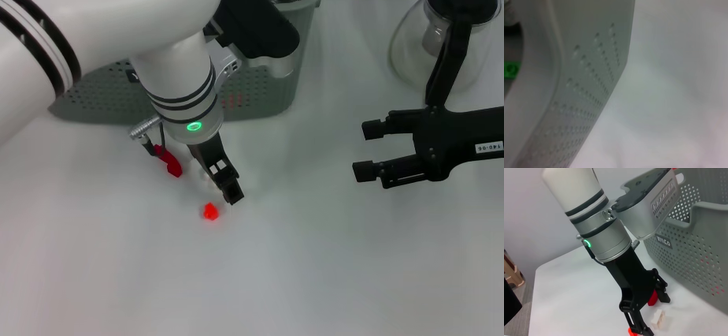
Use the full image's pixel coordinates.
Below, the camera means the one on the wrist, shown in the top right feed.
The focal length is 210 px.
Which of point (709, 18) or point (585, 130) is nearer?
point (585, 130)

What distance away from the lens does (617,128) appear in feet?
0.67

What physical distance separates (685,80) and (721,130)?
55mm

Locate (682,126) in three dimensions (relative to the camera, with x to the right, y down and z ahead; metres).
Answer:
(0.063, 0.038, 0.199)

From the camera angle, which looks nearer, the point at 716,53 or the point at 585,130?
the point at 585,130

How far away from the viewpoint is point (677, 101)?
204 millimetres

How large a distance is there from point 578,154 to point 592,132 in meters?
0.02

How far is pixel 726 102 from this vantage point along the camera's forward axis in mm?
200

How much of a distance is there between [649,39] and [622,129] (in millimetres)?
94

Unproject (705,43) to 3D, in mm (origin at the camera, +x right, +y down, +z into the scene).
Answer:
(90, -41, 212)

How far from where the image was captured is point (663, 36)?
8.53 inches

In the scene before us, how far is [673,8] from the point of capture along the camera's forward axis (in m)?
0.22

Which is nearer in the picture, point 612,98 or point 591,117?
point 591,117

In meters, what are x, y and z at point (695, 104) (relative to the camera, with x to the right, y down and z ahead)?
(0.077, 0.018, 0.202)

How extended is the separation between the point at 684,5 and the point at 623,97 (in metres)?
0.11

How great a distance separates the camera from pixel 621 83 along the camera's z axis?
0.691 feet

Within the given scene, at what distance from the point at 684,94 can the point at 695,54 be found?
4.2cm

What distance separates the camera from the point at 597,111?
6.98 inches

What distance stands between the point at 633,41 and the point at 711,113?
10.1cm

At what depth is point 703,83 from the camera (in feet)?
0.67

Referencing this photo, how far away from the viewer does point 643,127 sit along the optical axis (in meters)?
0.20
